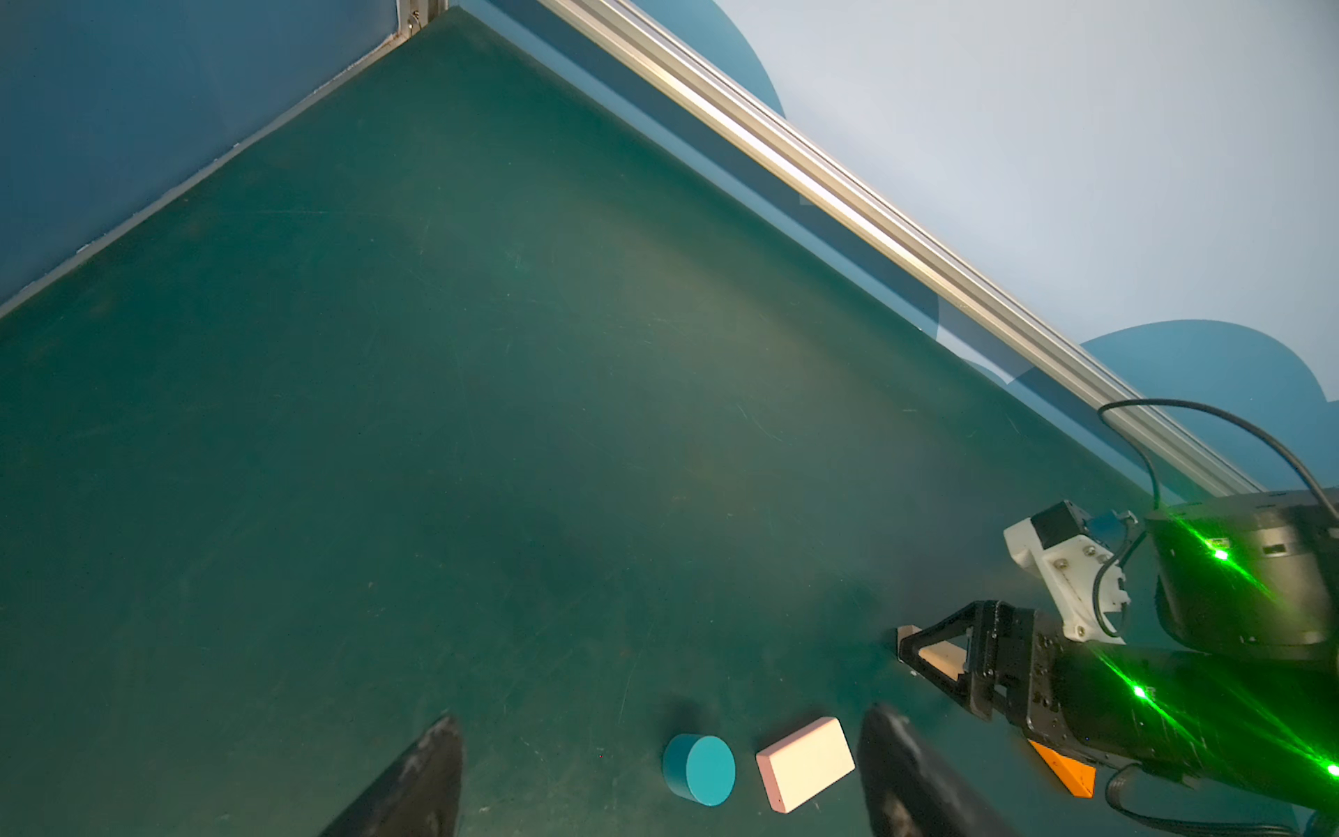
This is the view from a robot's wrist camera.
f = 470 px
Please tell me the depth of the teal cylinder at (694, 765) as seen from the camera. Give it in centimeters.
Roughly 24.3 cm.
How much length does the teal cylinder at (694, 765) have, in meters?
Roughly 0.039 m.
